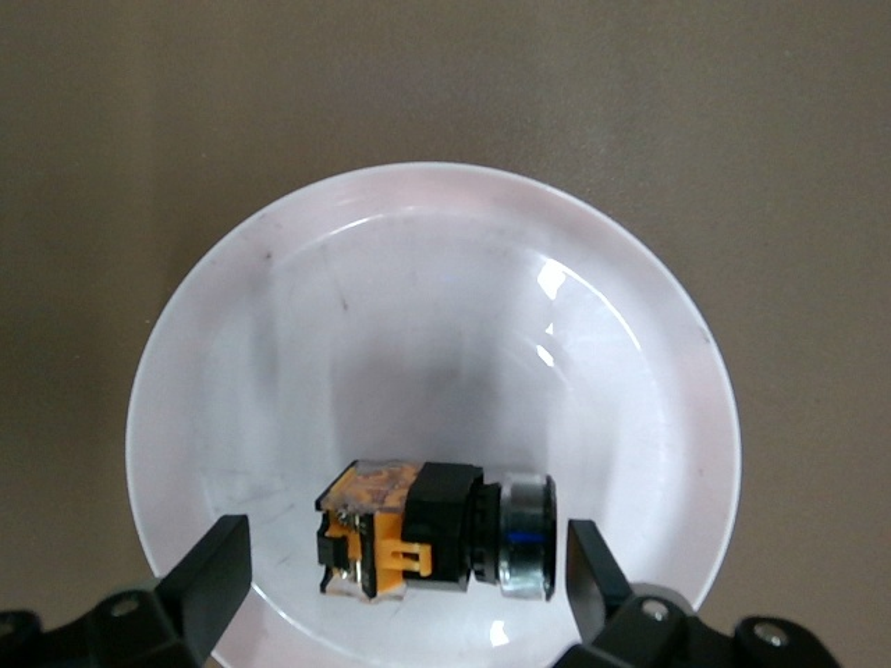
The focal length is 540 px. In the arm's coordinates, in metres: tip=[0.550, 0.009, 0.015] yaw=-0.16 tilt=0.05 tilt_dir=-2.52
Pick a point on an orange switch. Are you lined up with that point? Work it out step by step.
Orange switch: at (433, 543)
Going straight down, the gripper lands at: (413, 532)
Gap right in the picture ≈ 0.007 m
Gap up in the picture ≈ 0.006 m, ignoring height (the point only appears below the landing spot because of the viewpoint)
Picture right, in the arm's axes = (cos(yaw), sin(yaw)) = (cos(-0.16), sin(-0.16)) = (0.987, -0.159)
Picture up, in the arm's axes = (-sin(yaw), cos(yaw)) = (0.159, 0.987)
Move = gap right · picture right + gap up · picture up = 0.007 · (0.987, -0.159) + 0.006 · (0.159, 0.987) = (0.008, 0.005) m
Goal = tip + move = (0.550, 0.009) + (0.008, 0.005) = (0.558, 0.014) m
Distance to move = √(0.008² + 0.005²) = 0.009 m
Lined up (within 0.02 m)? 0.009 < 0.02, so yes
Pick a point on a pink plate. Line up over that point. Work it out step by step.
Pink plate: at (418, 320)
Going straight down, the gripper lands at: (413, 532)
Gap right in the picture ≈ 0.002 m
Gap up in the picture ≈ 0.063 m
Picture right, in the arm's axes = (cos(yaw), sin(yaw)) = (cos(-0.16), sin(-0.16)) = (0.987, -0.159)
Picture up, in the arm's axes = (-sin(yaw), cos(yaw)) = (0.159, 0.987)
Move = gap right · picture right + gap up · picture up = 0.002 · (0.987, -0.159) + 0.063 · (0.159, 0.987) = (0.012, 0.062) m
Goal = tip + move = (0.550, 0.009) + (0.012, 0.062) = (0.562, 0.071) m
Distance to move = √(0.012² + 0.062²) = 0.063 m
Already lined up (within 0.02 m)? 0.063 ≥ 0.02, so no
